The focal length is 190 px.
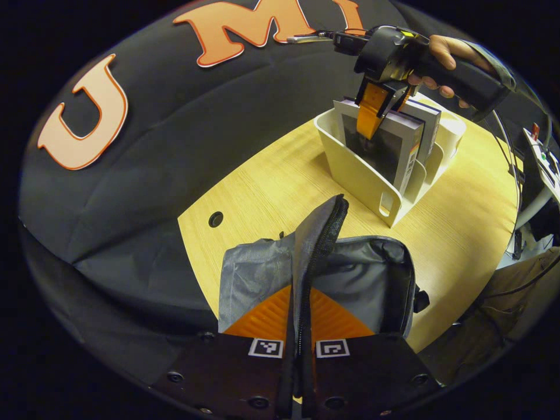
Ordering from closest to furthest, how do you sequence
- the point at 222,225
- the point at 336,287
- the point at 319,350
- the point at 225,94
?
1. the point at 319,350
2. the point at 336,287
3. the point at 225,94
4. the point at 222,225

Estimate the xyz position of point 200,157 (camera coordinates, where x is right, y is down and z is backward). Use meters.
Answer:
(-0.239, -0.176, -0.501)

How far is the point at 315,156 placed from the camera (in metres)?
0.532

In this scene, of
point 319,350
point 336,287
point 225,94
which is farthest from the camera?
point 225,94

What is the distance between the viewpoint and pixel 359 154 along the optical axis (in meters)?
0.327

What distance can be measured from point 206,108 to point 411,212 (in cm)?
57.7

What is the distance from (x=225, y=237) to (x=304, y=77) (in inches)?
23.42

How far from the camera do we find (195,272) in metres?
0.473

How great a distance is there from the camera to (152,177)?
0.440 metres

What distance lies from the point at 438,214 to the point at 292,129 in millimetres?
560

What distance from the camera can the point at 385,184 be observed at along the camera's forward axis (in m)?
0.252

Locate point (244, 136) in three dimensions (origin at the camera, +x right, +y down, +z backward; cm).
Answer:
(-11.5, -25.8, -53.3)

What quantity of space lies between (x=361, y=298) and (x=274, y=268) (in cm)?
18.7

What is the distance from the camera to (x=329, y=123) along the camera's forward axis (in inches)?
13.43

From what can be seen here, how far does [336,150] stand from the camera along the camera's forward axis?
32.2 centimetres

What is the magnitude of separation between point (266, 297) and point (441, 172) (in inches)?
22.04

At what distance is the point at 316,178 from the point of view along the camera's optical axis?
49.2cm

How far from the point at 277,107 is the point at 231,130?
16.7 cm

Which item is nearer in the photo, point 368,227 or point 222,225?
point 368,227

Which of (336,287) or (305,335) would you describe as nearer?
(305,335)

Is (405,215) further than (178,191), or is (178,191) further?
(178,191)

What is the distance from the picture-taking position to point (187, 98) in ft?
1.094

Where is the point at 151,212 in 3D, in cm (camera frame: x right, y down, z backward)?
(-43.0, 0.7, -51.7)
